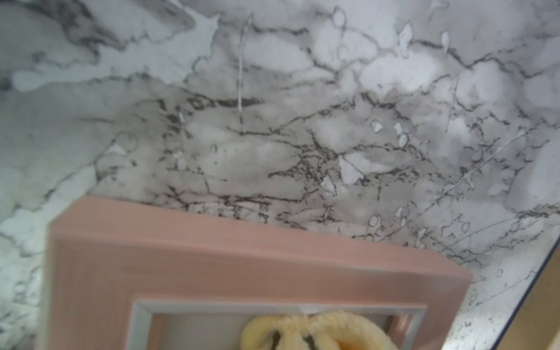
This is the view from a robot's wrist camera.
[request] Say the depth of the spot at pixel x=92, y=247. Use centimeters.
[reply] Estimated at 6.0 cm.
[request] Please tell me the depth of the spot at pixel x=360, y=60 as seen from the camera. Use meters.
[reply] About 0.087 m from the camera.
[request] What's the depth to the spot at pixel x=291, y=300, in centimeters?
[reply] Somewhere near 8.3 cm.
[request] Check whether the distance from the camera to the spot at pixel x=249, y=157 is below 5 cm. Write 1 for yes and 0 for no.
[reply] 0
